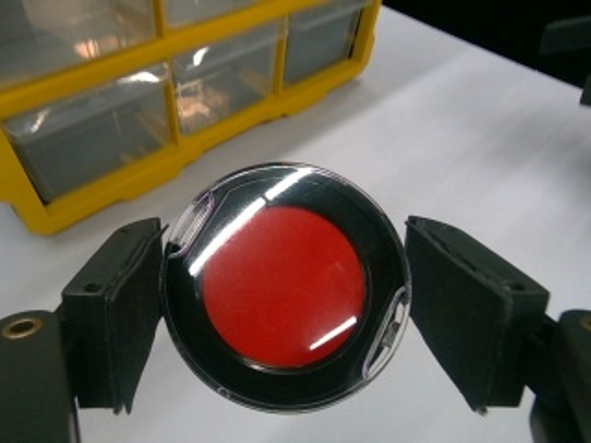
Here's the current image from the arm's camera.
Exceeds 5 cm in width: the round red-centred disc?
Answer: no
